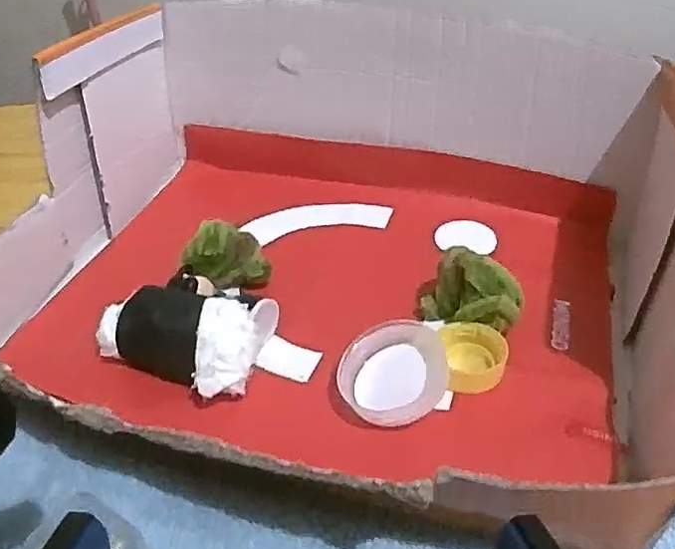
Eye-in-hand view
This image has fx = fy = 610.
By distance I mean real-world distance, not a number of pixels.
Operator: What is the direct line distance between the spot at (522, 328) and the spot at (65, 14)? A rough figure will do. Answer in a sentence.
Robot: Between the spot at (522, 328) and the spot at (65, 14), the distance is 57 inches.
Operator: Tell me how far into the scene the spot at (400, 414) sits, measured from the camera. A rough figure will do. Answer in a sentence.
Robot: The distance from the camera to the spot at (400, 414) is 8 inches.
Operator: Is the spot at (648, 234) more than 30 inches from where the picture was taken?
Robot: no
